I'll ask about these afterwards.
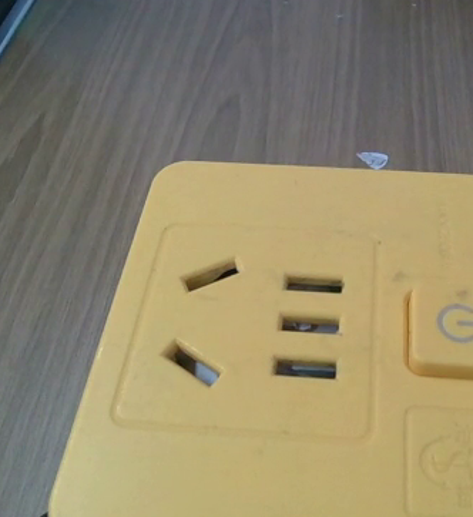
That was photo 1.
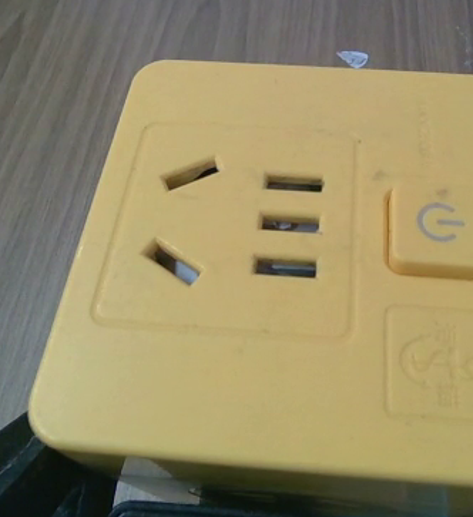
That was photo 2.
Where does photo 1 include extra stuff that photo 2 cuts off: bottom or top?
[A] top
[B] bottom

[A] top

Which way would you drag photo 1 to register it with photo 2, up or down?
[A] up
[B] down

[A] up

